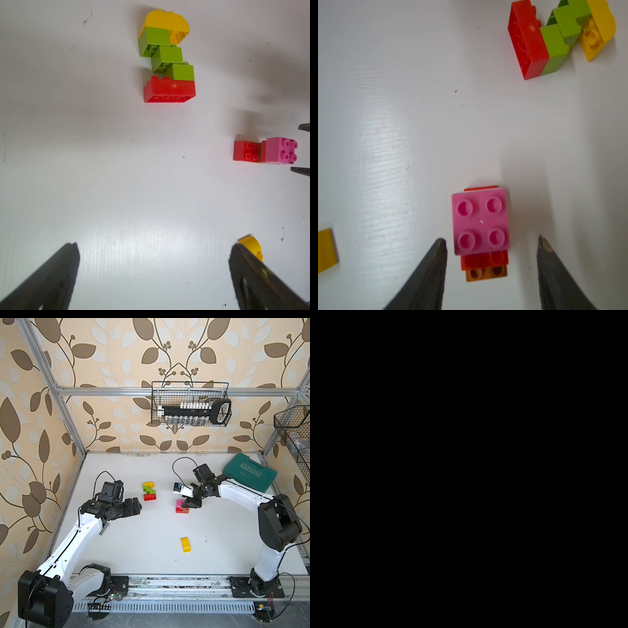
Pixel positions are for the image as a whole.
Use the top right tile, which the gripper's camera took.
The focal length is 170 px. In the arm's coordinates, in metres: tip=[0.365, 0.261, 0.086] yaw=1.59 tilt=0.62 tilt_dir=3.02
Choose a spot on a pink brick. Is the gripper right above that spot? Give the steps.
Pink brick: pixel (481, 225)
Going straight down, the gripper lands at: (487, 240)
Gap right in the picture ≈ -0.005 m
Gap up in the picture ≈ 0.009 m
Picture right, in the arm's axes = (cos(yaw), sin(yaw)) = (cos(1.59), sin(1.59)) = (-0.019, 1.000)
Picture up, in the arm's axes = (-sin(yaw), cos(yaw)) = (-1.000, -0.019)
Move = gap right · picture right + gap up · picture up = -0.005 · (-0.019, 1.000) + 0.009 · (-1.000, -0.019) = (-0.009, -0.005) m
Target = tip + move = (0.365, 0.261) + (-0.009, -0.005) = (0.356, 0.256) m
Length of the move = √((-0.009)² + (-0.005)²) = 0.010 m
Lined up (within 0.02 m)? 0.010 < 0.02, so yes
